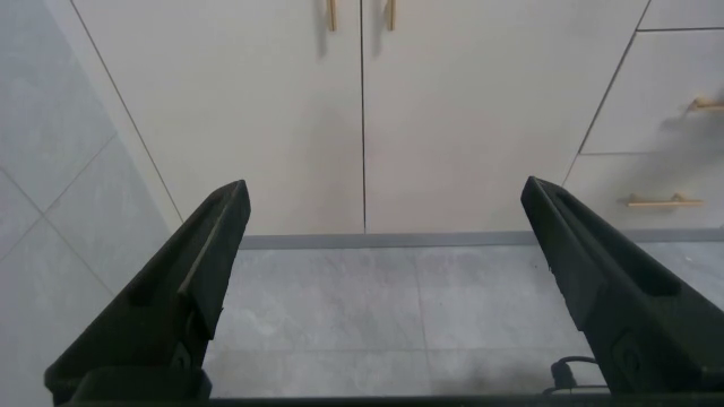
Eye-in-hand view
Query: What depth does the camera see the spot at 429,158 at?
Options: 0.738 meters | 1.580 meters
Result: 0.738 meters
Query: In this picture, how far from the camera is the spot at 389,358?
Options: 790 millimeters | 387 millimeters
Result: 790 millimeters
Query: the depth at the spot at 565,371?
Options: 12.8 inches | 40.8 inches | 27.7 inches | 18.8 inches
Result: 27.7 inches
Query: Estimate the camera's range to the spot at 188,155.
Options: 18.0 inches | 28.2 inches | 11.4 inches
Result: 28.2 inches
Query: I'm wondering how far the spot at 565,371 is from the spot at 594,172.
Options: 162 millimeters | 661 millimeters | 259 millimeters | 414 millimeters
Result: 414 millimeters
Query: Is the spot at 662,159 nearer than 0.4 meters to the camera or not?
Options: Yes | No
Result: No
